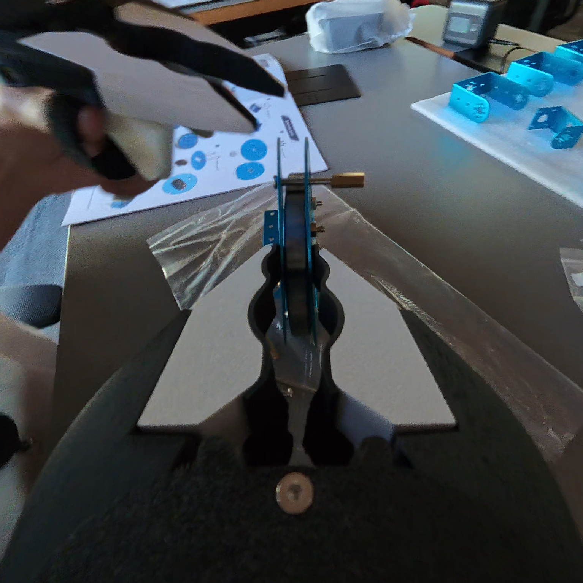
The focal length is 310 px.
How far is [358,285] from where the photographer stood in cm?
10.4

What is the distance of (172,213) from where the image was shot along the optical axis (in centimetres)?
31.9

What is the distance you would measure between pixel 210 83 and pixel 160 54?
65 millimetres

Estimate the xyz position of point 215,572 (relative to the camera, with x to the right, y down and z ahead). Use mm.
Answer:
(-10, 38, 43)

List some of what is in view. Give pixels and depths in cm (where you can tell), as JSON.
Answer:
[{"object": "clear plastic bag", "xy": [212, 244]}, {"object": "brass standoff", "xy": [347, 180], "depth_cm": 14.5}, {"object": "grey table", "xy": [429, 193], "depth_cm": 28.9}, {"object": "blue disc assembly", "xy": [293, 232], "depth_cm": 12.8}, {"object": "white foam tray", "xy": [552, 169], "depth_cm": 28.2}, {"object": "printed sheet", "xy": [212, 161], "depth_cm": 36.8}]

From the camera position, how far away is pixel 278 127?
15.62 inches

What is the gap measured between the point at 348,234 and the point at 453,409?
0.720 ft

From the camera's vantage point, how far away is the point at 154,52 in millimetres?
164

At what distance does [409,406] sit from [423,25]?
0.79 m

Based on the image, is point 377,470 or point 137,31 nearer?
point 377,470

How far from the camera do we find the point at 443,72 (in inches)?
17.47

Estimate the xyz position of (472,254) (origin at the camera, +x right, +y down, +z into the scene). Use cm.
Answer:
(14.7, -3.1, 24.1)

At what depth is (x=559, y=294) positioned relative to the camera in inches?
8.27

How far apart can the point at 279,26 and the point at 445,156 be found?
959 mm

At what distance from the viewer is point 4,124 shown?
0.579ft

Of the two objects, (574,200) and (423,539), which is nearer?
(423,539)

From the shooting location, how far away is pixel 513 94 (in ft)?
1.13

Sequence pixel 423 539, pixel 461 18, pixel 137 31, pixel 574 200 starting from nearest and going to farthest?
1. pixel 423 539
2. pixel 137 31
3. pixel 574 200
4. pixel 461 18
